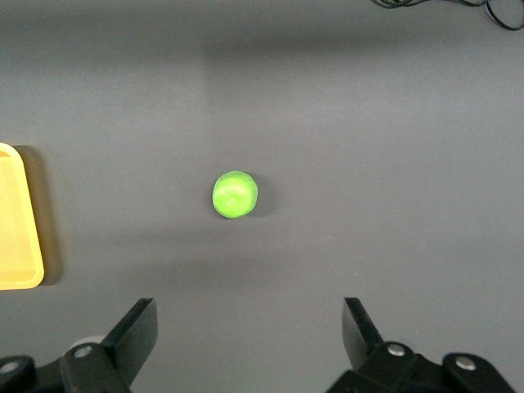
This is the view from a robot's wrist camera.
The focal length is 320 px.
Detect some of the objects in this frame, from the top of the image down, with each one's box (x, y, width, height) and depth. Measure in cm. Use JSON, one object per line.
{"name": "yellow plastic tray", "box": [0, 143, 44, 147], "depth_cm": 58.9}
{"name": "green ball", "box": [212, 171, 46, 48], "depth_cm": 47.9}

